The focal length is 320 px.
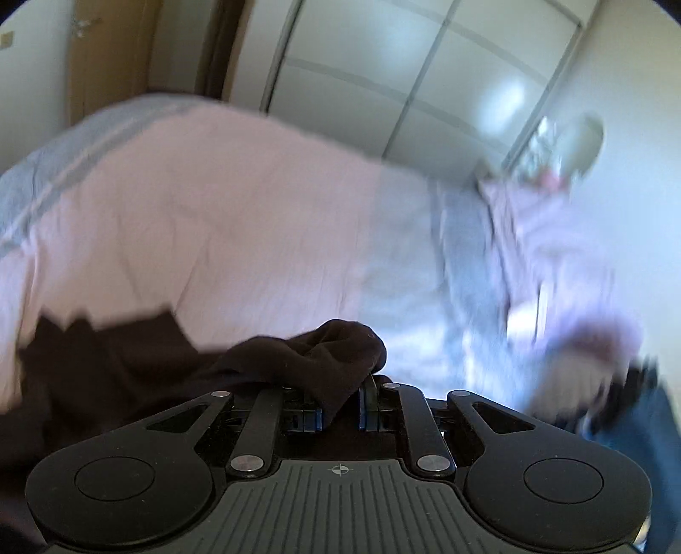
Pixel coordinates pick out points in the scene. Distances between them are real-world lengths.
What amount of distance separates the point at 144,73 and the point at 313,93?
123.0 centimetres

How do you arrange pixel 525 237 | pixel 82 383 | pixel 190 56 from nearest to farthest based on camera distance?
pixel 82 383
pixel 525 237
pixel 190 56

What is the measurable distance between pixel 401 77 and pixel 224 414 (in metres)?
2.006

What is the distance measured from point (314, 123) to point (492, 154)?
1156 mm

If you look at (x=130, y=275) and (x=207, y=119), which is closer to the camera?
(x=130, y=275)

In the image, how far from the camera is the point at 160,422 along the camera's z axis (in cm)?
6.9

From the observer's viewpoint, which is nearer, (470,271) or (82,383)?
(82,383)

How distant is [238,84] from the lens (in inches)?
65.44

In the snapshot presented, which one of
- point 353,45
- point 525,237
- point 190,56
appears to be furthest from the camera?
point 190,56

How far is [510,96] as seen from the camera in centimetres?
144.3

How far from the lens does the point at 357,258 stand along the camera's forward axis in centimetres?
82.1

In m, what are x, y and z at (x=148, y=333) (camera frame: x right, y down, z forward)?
(-0.341, 0.066, 0.477)

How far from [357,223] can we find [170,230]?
519 millimetres

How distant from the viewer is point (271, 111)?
1785 millimetres

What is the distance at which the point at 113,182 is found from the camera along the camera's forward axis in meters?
0.658

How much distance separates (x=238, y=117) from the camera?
1100 millimetres

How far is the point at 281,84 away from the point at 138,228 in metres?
1.577

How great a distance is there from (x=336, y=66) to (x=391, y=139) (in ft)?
1.926

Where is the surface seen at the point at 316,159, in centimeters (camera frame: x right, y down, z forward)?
(-10.3, -49.6, 108.1)

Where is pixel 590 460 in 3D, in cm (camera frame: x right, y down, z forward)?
(5.4, 3.6, 4.6)

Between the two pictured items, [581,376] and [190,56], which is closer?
[581,376]

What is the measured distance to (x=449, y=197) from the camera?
121.1cm

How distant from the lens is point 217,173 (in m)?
0.837
